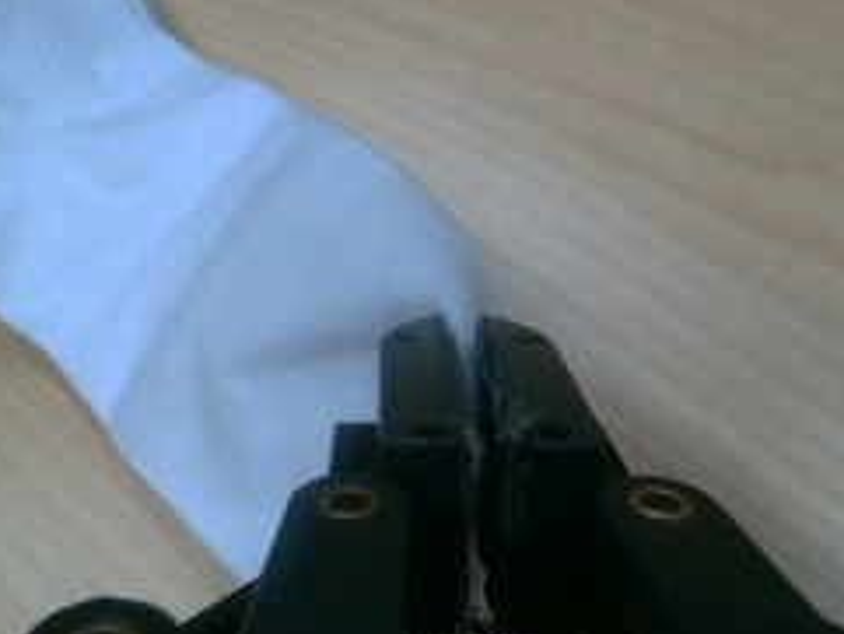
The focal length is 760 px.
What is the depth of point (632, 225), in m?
0.17
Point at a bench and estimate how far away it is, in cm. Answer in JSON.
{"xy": [782, 155], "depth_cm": 17.5}
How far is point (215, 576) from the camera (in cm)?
15.9
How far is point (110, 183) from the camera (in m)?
0.20
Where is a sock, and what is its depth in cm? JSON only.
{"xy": [169, 246], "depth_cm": 18.8}
